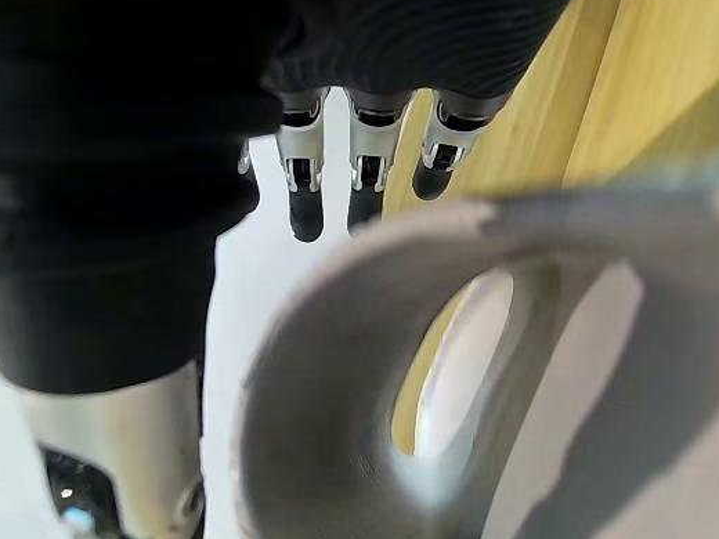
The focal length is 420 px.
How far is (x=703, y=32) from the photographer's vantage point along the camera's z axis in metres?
0.127

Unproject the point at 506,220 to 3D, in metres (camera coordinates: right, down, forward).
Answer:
(0.027, -0.009, 0.078)

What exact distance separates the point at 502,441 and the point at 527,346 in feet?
0.086

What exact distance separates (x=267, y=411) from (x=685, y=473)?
0.067 m

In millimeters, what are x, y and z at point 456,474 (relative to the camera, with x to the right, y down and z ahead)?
(27, 56, 116)

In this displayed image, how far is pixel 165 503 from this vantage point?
0.209ft

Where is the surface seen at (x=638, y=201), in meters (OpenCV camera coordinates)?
(0.044, -0.011, 0.069)

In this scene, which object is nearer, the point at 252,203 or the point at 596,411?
the point at 252,203

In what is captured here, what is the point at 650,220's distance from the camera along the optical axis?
0.068 metres

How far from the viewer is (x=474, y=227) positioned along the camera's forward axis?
0.259 ft

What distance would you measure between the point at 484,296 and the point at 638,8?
0.116 metres

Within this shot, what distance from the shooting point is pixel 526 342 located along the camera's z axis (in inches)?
4.65

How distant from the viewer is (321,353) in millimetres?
86

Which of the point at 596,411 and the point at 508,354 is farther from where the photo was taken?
the point at 508,354

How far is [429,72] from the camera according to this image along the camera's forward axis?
0.230ft

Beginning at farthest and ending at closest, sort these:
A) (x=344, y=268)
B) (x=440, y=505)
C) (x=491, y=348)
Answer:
(x=491, y=348), (x=440, y=505), (x=344, y=268)

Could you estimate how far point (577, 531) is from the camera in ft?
0.227

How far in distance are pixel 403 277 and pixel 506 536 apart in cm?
5.5

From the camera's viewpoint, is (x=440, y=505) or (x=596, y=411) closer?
(x=596, y=411)

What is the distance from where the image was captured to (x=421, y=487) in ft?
0.377

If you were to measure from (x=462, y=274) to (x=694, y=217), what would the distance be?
43 mm

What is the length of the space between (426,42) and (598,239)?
4.5cm

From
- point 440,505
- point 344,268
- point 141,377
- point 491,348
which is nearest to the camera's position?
point 141,377
